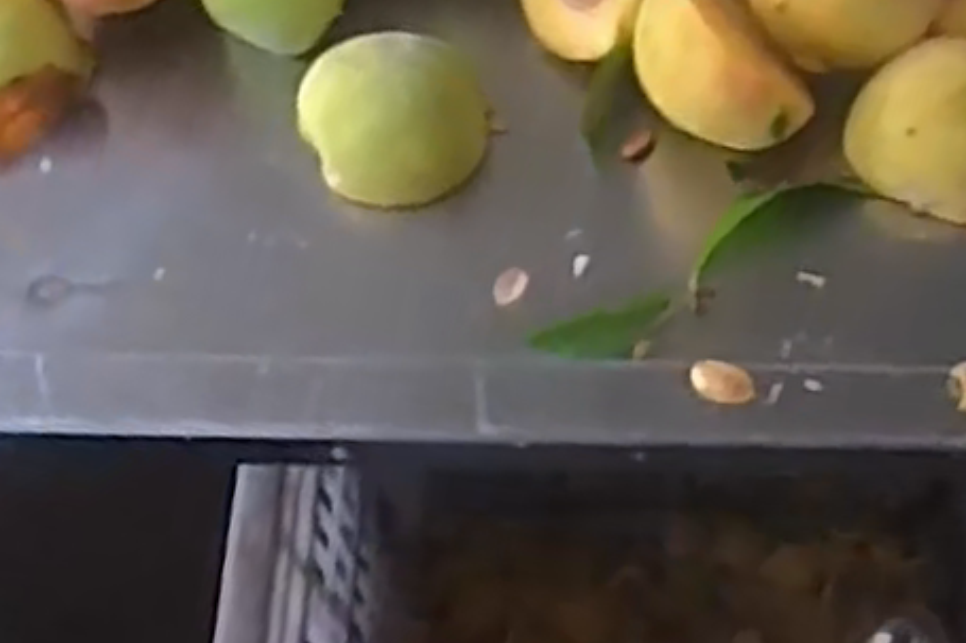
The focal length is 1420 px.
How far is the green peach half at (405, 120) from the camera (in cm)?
47.6
